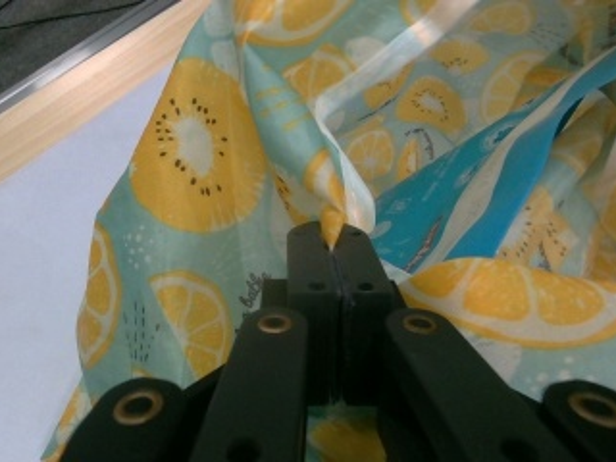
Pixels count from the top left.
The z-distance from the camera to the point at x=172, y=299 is 12.7cm.
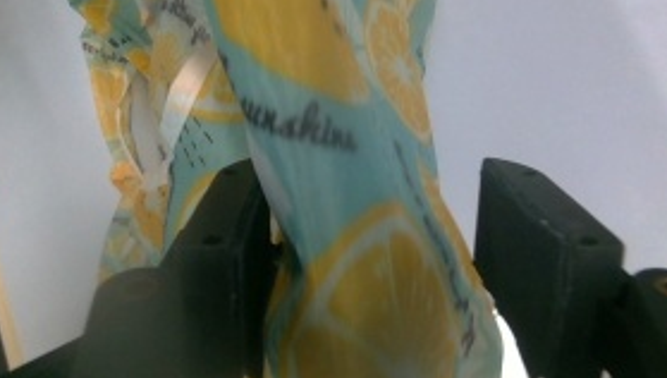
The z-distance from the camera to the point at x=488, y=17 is 32.2cm.
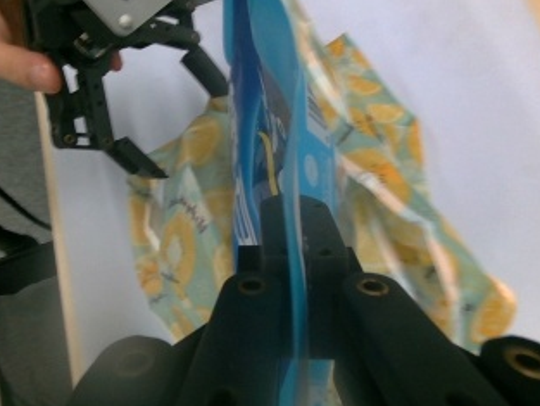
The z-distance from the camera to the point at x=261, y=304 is 6.7cm.
